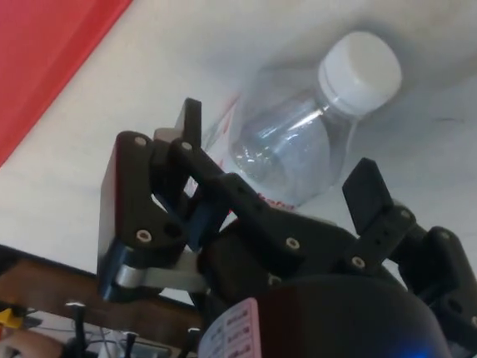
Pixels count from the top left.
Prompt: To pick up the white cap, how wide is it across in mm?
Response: approx. 34 millimetres

